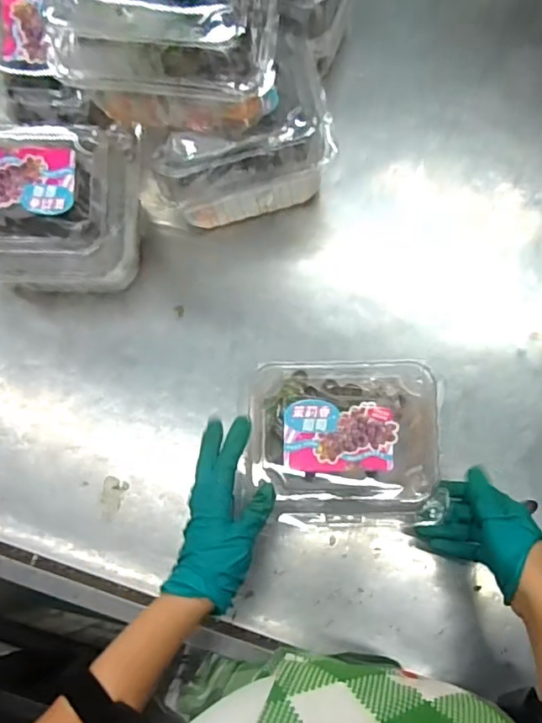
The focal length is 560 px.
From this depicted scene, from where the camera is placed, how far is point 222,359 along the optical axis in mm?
603

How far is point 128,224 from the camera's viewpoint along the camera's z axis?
0.588 m

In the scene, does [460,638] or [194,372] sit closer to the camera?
[460,638]

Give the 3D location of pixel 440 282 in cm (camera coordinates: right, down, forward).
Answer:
(18.0, -7.7, 60.0)

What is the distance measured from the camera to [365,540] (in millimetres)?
530

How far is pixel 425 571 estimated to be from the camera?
51.7cm

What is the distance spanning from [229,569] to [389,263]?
368mm

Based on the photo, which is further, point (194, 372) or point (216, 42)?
point (194, 372)

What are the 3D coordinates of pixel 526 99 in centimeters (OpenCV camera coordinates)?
(29.1, -28.4, 67.3)

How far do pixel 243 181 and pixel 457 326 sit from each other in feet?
0.826

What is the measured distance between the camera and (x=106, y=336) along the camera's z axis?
0.629 meters

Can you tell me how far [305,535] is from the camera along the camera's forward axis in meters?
0.538

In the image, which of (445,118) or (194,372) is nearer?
(194,372)

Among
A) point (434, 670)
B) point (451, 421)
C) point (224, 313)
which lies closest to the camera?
point (434, 670)

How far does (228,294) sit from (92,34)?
238 millimetres

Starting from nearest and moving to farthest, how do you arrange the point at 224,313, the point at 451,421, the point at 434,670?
the point at 434,670
the point at 451,421
the point at 224,313

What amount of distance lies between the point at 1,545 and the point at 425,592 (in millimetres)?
426

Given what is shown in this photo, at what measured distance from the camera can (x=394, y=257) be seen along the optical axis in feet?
2.027

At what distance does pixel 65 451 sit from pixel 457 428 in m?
0.400

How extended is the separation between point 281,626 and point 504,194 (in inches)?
20.17

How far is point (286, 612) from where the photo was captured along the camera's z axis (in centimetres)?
51.9

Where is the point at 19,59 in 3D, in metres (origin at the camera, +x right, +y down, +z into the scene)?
(-0.232, -0.273, 0.624)

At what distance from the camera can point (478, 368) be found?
567mm
